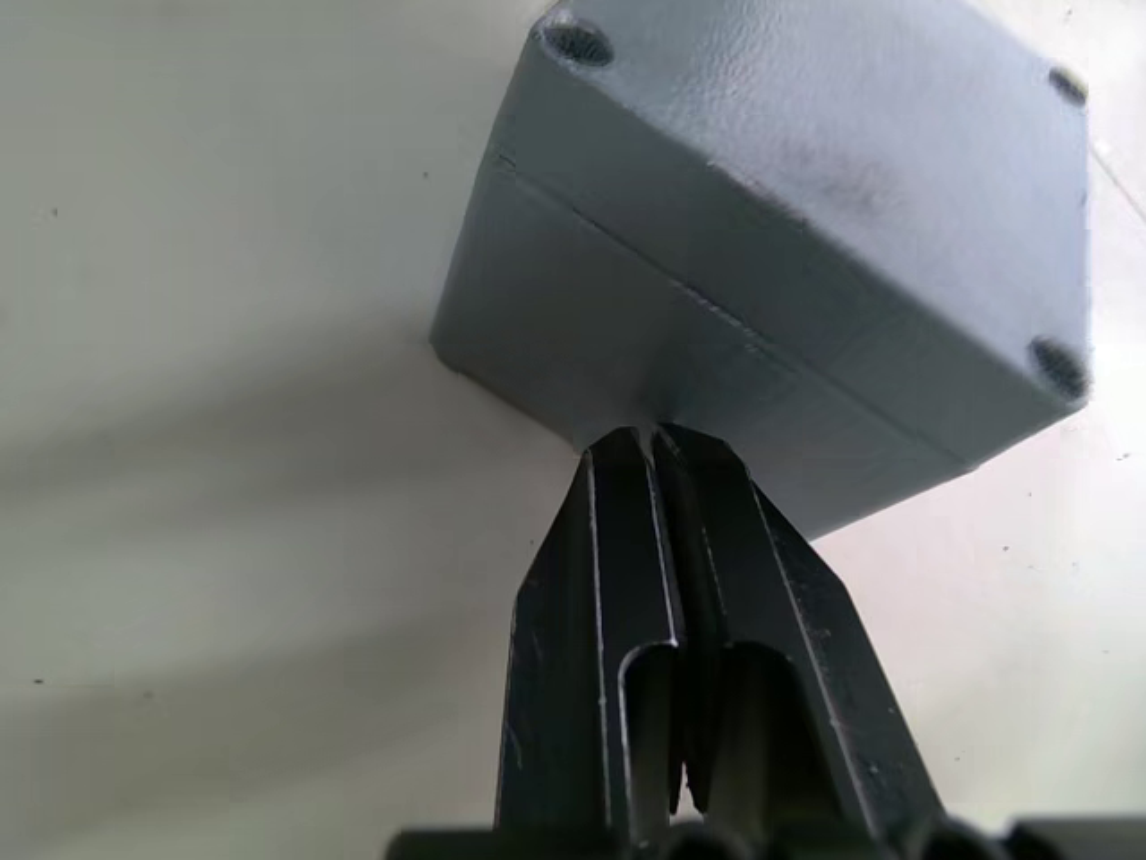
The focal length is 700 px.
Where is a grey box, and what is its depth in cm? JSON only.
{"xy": [781, 228], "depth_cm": 6.8}
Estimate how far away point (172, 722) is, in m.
0.081
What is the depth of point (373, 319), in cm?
11.3
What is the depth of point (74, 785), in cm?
7.6
